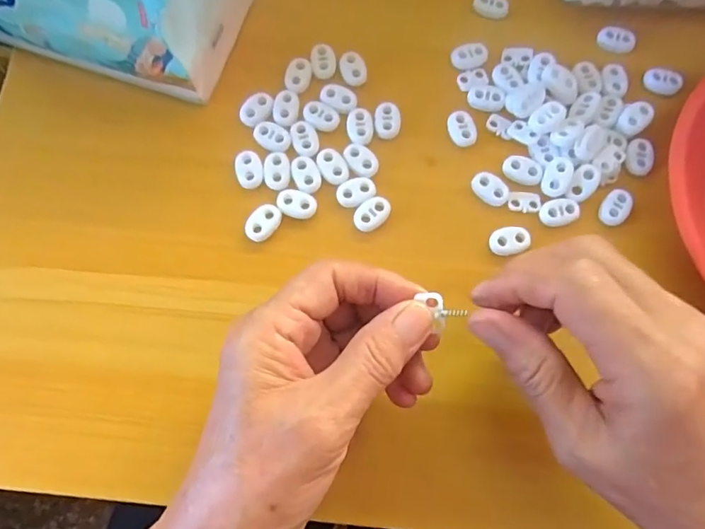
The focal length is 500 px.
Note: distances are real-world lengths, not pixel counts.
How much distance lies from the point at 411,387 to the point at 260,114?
7.11 inches

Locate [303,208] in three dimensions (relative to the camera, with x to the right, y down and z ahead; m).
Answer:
(-0.028, -0.031, 0.281)

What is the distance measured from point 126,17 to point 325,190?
0.443ft

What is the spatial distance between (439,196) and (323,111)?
85mm

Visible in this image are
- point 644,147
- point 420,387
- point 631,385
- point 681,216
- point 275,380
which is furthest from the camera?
point 644,147

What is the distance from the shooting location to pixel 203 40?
0.273 meters

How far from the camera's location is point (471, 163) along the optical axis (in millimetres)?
294

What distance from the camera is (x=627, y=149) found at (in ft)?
0.954

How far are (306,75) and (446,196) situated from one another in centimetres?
11.3

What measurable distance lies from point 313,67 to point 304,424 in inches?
8.53

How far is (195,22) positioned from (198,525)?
235 millimetres

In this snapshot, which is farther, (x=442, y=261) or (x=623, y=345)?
(x=442, y=261)

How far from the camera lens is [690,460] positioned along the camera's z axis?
16.4cm

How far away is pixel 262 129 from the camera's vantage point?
0.292 metres

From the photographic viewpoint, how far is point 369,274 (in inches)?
8.17

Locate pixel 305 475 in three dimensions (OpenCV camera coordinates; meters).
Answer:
(-0.017, 0.075, 0.176)

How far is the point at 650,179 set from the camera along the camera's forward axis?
286 mm

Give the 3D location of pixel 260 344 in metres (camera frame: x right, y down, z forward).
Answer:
(-0.035, 0.030, 0.191)

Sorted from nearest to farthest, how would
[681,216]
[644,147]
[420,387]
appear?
[420,387] → [681,216] → [644,147]

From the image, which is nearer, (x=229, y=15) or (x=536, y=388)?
(x=536, y=388)

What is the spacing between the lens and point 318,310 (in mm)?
205

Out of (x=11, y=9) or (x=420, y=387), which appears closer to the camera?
(x=420, y=387)

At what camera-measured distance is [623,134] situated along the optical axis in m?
0.291
